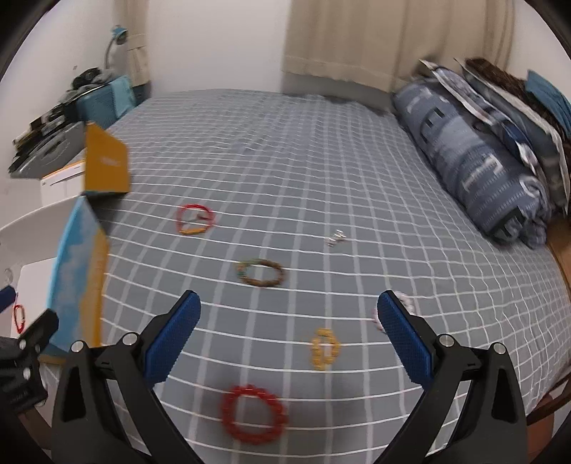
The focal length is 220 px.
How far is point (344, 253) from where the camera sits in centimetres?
35.7

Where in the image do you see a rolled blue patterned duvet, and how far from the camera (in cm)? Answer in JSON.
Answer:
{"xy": [470, 157], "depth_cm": 45.0}

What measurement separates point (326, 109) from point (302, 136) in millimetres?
300

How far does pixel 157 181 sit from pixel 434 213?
2.332 feet

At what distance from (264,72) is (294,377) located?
4.024 feet

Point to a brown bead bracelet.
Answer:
(260, 273)

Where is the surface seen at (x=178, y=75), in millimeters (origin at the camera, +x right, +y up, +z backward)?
(-657, 912, -906)

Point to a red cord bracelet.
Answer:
(195, 220)

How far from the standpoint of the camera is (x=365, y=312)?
11.19 inches

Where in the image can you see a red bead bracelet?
(253, 414)

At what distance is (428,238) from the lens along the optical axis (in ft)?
1.32

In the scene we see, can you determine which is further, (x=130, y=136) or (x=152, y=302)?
(x=130, y=136)

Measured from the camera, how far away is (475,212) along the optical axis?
459 mm

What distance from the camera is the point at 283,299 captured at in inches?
11.30

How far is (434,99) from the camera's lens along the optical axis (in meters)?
0.63

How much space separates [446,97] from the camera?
0.59 metres

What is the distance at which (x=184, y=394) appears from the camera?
178 millimetres

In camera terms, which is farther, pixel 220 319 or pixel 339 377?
pixel 220 319

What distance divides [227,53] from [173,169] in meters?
0.84

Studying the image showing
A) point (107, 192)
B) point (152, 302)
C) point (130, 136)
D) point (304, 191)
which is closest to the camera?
point (152, 302)

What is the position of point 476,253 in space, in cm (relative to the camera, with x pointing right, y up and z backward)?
(42.7, -4.9, -37.0)
